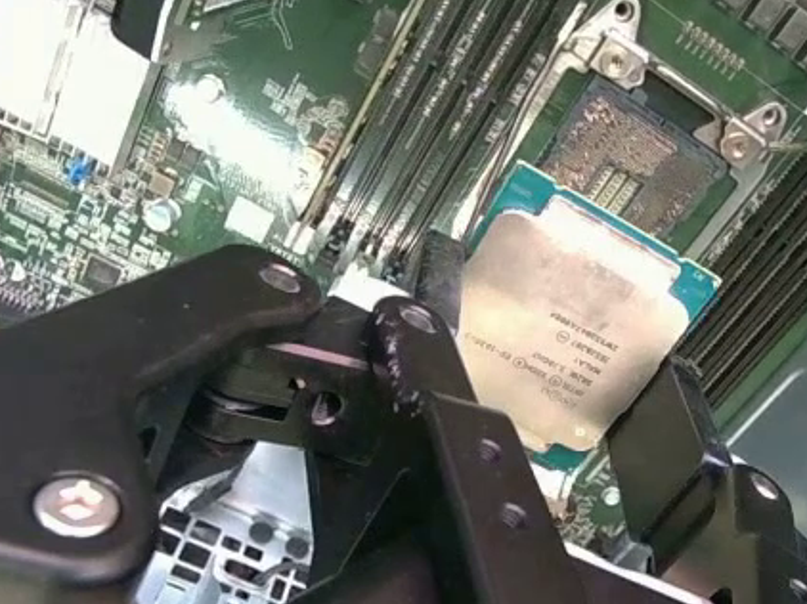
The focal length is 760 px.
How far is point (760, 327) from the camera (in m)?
0.270
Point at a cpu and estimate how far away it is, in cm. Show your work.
Pixel: (574, 322)
Opposite edges: (464, 271), (649, 379)
Size in pixels = √((649 − 464)² + (379 − 271)²) = 214 px
True size ≈ 4.2 cm
Distance from the camera = focal length × true size / size in pixels = 760 × 4.2 / 214 = 14.9 cm
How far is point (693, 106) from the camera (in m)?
0.231
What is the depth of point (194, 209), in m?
0.248
